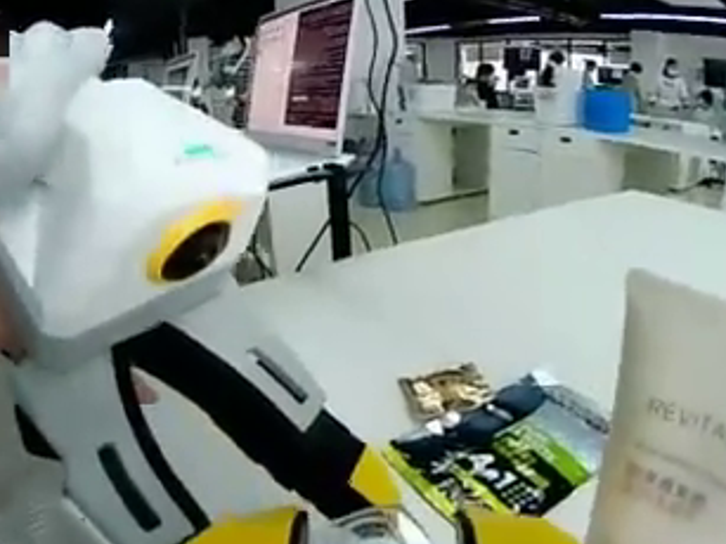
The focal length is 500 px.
Query: What depth would a depth sensor at the camera report for the point at <50, 162> in cm? Roughly is fine.
Result: 10
Query: Now find how far the point at <39, 426> is from the point at <585, 114>. Measure in cm. Roughly is fine.
Result: 302
Query: Depth estimate for the point at <519, 166>, please. Measure in cm. Roughly is fine.
Result: 287
Query: Does the point at <705, 81> appear closer to the camera than the point at <703, 355> in this picture?
Result: No
